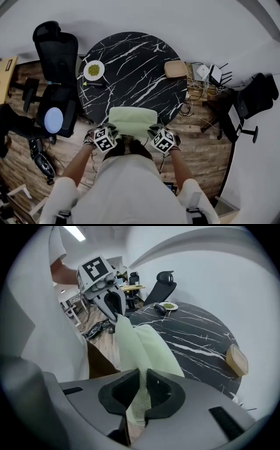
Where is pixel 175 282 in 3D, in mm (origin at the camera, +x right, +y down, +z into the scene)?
(515, -852, 783)

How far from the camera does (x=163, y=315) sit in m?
0.418

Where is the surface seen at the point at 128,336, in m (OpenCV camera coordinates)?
(-0.029, -0.001, 0.138)

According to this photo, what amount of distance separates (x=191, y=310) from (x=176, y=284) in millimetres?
313

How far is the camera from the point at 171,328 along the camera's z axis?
0.325 metres

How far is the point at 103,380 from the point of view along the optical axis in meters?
0.059

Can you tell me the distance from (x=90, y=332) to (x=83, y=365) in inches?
62.50

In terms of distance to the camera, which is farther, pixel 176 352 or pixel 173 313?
pixel 173 313

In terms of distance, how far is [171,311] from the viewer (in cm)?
44.4

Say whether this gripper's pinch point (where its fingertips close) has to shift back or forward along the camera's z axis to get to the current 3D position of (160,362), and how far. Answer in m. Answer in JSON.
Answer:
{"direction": "forward", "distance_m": 0.098}

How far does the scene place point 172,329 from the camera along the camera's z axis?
320 millimetres

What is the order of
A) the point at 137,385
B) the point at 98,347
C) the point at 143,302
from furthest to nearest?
1. the point at 143,302
2. the point at 98,347
3. the point at 137,385

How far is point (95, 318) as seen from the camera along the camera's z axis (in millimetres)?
2059

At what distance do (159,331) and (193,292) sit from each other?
0.816 m

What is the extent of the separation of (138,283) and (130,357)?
9.393ft

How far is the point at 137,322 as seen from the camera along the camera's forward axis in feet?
1.262

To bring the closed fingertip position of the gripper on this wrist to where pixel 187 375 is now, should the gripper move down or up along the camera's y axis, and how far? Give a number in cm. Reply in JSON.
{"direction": "down", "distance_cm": 7.4}

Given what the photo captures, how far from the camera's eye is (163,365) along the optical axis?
0.197 meters

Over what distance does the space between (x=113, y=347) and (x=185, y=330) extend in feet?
3.863

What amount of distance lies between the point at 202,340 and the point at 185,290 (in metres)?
0.841

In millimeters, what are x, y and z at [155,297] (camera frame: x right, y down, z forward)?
(171, -516, 777)

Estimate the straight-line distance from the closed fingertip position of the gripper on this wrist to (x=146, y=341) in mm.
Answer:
165

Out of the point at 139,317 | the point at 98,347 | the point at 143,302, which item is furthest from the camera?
the point at 143,302

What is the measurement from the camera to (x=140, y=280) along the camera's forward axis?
192.5cm

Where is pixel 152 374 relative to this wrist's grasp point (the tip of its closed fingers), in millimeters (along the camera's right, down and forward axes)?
(22, 1, -19)

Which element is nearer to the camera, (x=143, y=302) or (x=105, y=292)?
(x=105, y=292)

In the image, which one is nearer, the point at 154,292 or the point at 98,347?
the point at 154,292
